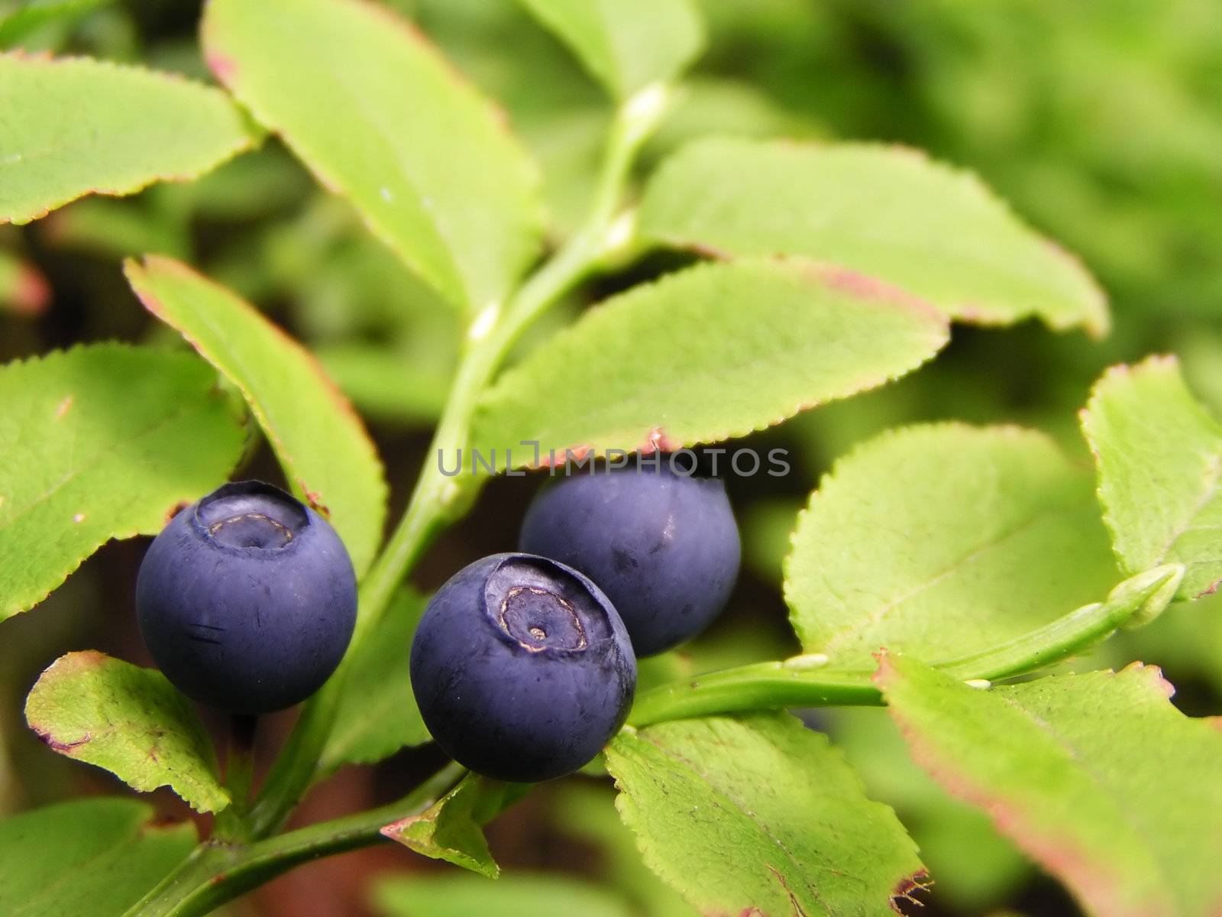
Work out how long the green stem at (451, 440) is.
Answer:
About 3.2 centimeters
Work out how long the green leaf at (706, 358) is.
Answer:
About 1.7 centimeters
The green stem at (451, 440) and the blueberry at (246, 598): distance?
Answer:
About 1.3 centimeters
